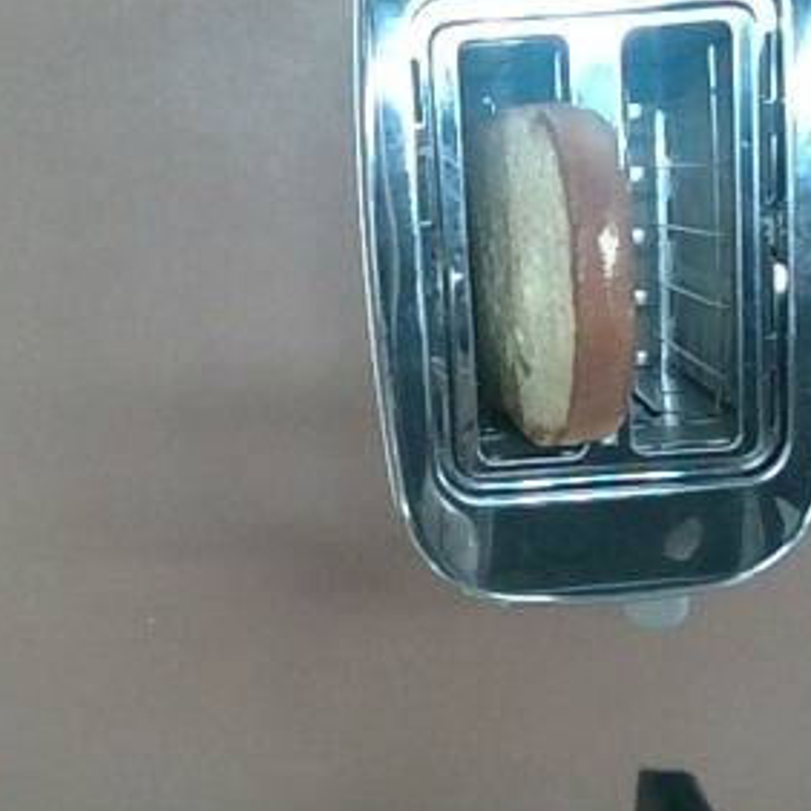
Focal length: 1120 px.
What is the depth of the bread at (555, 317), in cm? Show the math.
Physical span ≈ 10.1 cm
Endpoints: (543, 104), (563, 443)
Span in pixels = √((563 - 543)² + (443 - 104)²) = 340 px
Distance = focal length · physical span / span in pixels = 1120 · 10.1 / 340 = 33.3 cm
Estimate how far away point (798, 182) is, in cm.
35.9
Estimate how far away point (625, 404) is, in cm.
32.9
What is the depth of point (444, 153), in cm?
36.2
